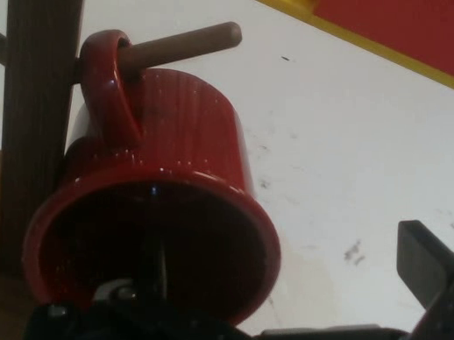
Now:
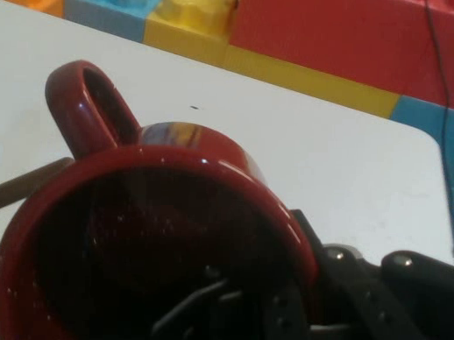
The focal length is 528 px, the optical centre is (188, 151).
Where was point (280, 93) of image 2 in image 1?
[375, 59]
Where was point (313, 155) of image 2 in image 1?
[407, 124]
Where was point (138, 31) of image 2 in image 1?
out of view
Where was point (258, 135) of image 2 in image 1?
[350, 94]
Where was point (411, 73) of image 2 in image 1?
out of view
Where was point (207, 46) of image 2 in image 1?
[289, 12]
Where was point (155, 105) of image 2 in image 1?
[246, 49]
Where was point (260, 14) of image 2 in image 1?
out of view
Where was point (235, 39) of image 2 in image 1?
[319, 10]
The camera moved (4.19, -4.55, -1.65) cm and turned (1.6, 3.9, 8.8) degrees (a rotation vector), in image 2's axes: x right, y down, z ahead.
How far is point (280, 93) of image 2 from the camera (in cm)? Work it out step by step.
Match in image 1: (375, 59)
Lens distortion: small
Without the rotation = (375, 59) rotated by (-1.6, -3.9, -8.8) degrees = (320, 52)
Parallax in y = 52 - 93 = -41 px
Pixels from centre = 52 - 151 = -99 px
Depth = (focal length × move down - pixels from centre × move ahead) / parallax = (528 × (-4.55) - (-99) × (-1.65)) / (-41) = (-2402.4 - 163.35) / (-41) = -2565.75 / (-41) = 62.6 cm
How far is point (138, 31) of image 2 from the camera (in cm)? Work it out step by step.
Match in image 1: out of view, so can't triangulate
Depth by eye ≈ 100.2 cm
